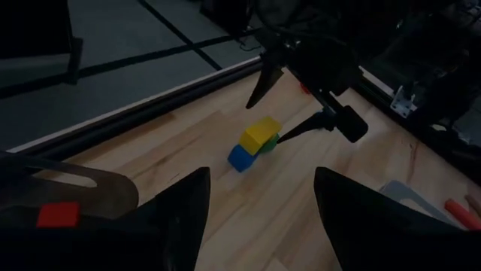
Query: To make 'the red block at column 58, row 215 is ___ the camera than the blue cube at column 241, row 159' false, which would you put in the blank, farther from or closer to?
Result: Farther from.
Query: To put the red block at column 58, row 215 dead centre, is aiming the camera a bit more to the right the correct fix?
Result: No.
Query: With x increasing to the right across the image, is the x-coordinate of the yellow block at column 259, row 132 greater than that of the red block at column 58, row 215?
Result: Yes.
